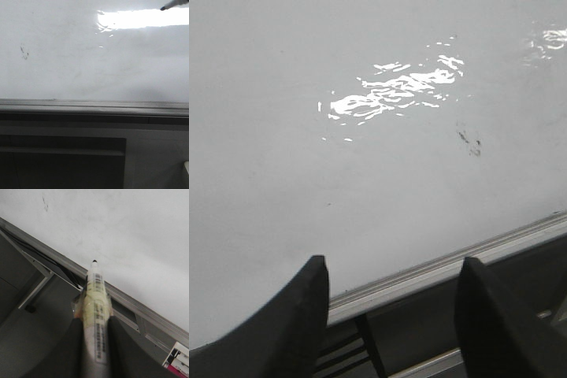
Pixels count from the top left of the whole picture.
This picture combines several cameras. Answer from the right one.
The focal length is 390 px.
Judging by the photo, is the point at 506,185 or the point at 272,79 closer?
the point at 272,79

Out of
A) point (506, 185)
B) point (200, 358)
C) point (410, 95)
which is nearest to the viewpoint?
point (200, 358)

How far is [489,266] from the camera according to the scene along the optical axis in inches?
11.89

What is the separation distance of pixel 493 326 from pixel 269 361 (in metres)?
0.05

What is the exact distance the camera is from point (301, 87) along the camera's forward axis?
24.8 cm

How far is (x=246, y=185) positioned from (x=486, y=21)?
19.6 cm

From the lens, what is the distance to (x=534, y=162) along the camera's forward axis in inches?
11.33

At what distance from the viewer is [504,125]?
0.28 m

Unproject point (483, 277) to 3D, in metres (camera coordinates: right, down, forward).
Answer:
(0.027, 0.022, 0.098)

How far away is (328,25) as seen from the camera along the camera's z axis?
0.800 ft

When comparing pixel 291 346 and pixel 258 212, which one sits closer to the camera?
pixel 291 346

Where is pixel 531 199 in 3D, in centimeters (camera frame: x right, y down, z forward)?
(11.8, 0.8, 29.4)

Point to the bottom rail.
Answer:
[472,252]

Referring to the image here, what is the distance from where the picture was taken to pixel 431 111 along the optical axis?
0.27 metres

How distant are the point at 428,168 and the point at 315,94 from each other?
9.4 centimetres

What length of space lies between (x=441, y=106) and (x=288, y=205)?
0.13 meters

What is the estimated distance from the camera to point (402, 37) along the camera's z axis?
10.08 inches

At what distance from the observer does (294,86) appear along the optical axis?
0.25 meters
